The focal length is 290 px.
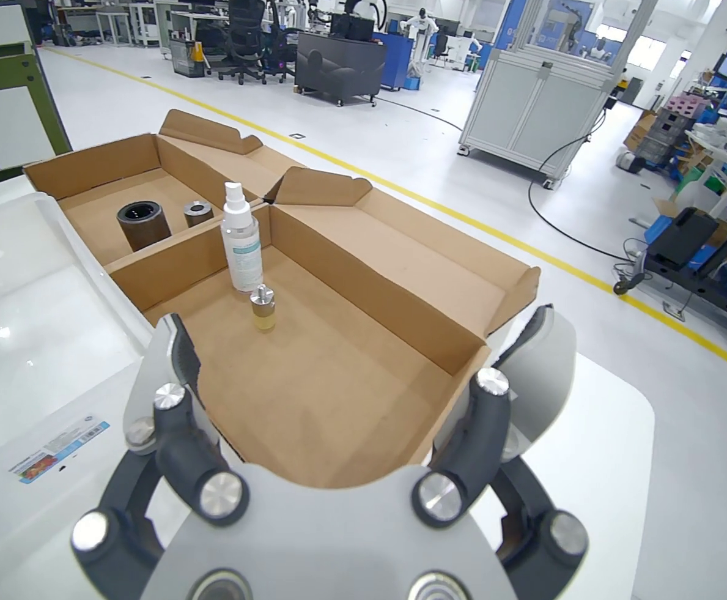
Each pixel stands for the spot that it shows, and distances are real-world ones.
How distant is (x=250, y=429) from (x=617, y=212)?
3323mm

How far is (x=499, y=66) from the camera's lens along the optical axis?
2.309 m

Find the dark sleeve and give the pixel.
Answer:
[143,225]

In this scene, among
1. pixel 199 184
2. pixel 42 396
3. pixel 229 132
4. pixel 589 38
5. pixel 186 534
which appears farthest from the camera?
pixel 589 38

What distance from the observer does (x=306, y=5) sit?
3.658 metres

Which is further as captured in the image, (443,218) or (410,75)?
(410,75)

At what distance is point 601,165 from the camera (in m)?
3.454

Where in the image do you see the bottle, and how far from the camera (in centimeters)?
(241, 241), 30.7 centimeters

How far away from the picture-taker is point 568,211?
2.301 m

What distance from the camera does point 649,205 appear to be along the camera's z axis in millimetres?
2794

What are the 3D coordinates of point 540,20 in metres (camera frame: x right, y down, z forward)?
(1.395, -2.189, 2.141)

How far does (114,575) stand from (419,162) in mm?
2751

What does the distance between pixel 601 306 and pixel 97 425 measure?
195.9cm

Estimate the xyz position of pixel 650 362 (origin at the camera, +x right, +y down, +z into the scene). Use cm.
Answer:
(129.3, 28.4, 130.3)

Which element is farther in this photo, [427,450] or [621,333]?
[621,333]

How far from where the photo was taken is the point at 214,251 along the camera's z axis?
1.174ft

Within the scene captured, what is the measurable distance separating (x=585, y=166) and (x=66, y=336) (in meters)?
4.401

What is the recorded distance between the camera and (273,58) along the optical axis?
3.652m

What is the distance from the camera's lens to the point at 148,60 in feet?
12.432
